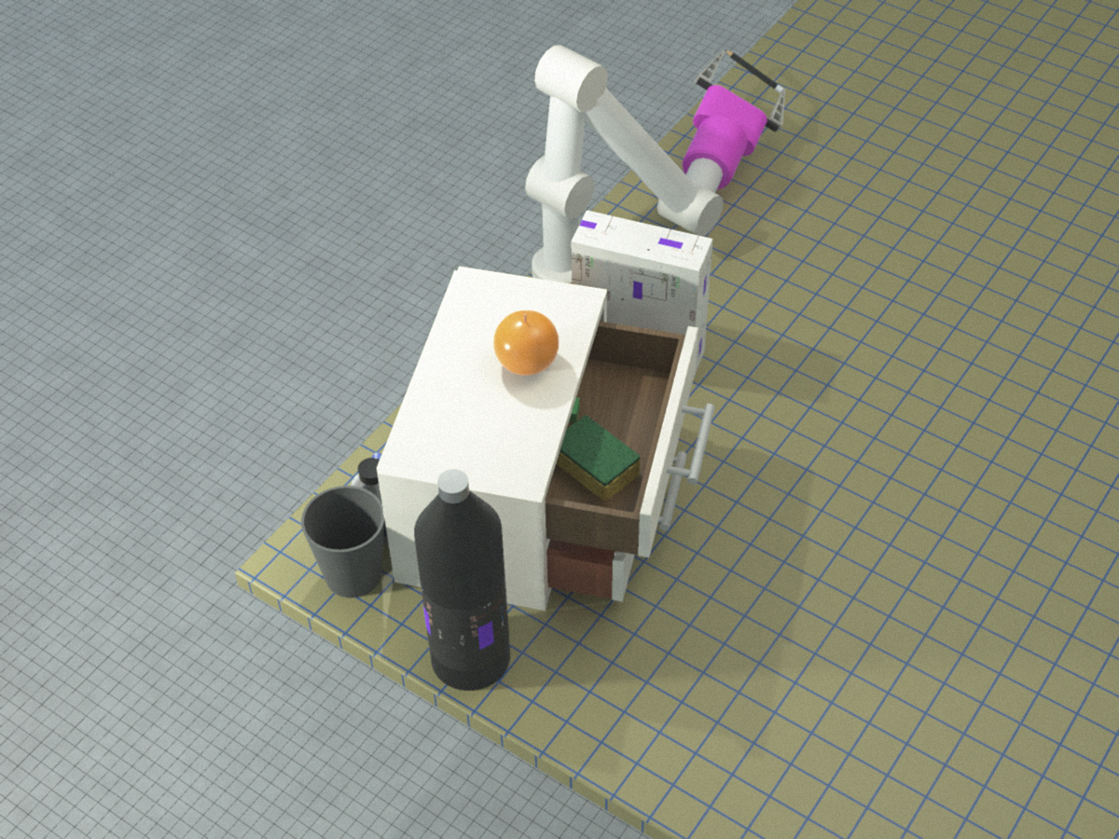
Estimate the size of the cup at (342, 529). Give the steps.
Actual size: about 12.5 cm
Edges: (342, 486), (342, 596)
Size in the image = 596 - 486 = 110 px
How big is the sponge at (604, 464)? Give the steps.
Actual size: about 8.9 cm
Edges: (565, 434), (628, 483)
Size in the image = sqrt((628 - 565)^2 + (483 - 434)^2) = 80 px
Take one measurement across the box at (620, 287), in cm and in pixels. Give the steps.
Actual size: about 16.7 cm
Edges: (572, 276), (706, 307)
Size in the image = sqrt((706 - 572)^2 + (307 - 276)^2) = 138 px
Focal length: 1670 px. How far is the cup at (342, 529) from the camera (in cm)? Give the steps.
Distance = focal length * actual size / size in the image = 1670 * 12.5 / 110 = 189.8 cm
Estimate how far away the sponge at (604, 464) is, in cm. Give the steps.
Distance = focal length * actual size / size in the image = 1670 * 8.9 / 80 = 185.8 cm
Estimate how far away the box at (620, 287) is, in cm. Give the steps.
Distance = focal length * actual size / size in the image = 1670 * 16.7 / 138 = 202.1 cm
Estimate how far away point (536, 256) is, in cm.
220.1
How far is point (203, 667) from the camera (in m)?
2.785
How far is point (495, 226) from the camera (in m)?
3.476
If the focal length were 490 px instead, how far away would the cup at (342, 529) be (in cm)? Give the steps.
Distance = focal length * actual size / size in the image = 490 * 12.5 / 110 = 55.7 cm
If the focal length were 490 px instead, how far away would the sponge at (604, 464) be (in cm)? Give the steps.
Distance = focal length * actual size / size in the image = 490 * 8.9 / 80 = 54.5 cm
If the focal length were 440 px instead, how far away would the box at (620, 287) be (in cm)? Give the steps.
Distance = focal length * actual size / size in the image = 440 * 16.7 / 138 = 53.2 cm
